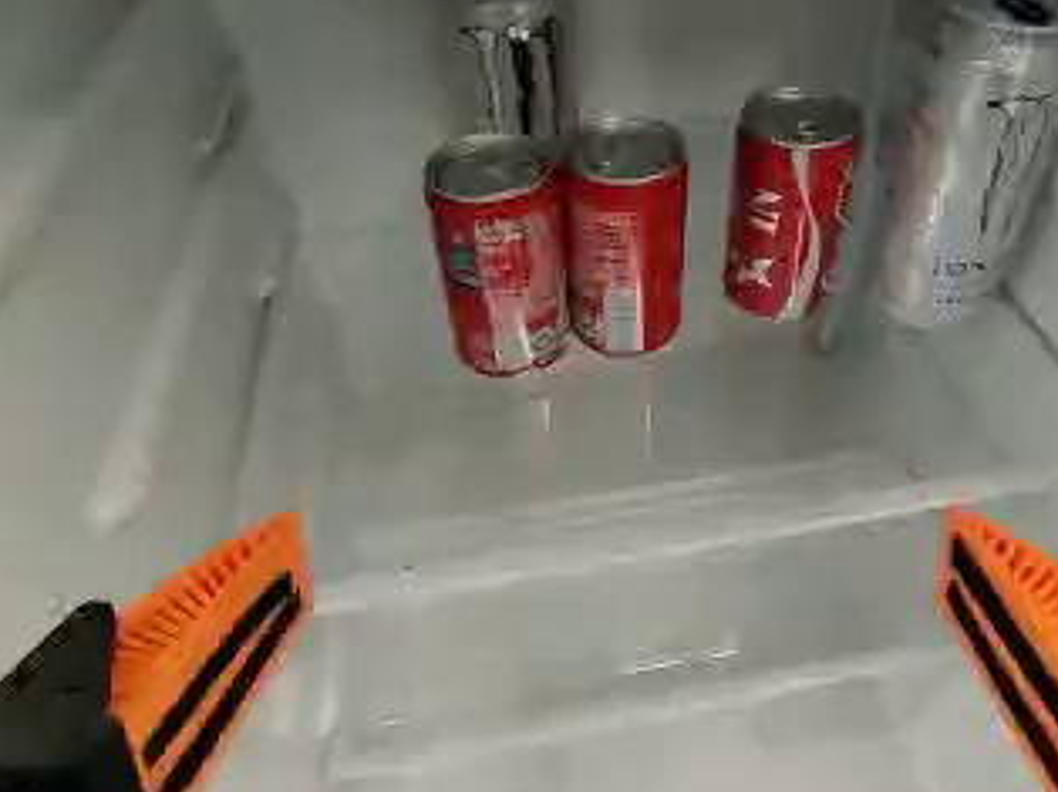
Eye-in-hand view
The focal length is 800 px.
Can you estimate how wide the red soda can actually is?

roughly 5.3 centimetres

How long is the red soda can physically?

roughly 11.1 centimetres

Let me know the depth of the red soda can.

roughly 36.8 centimetres

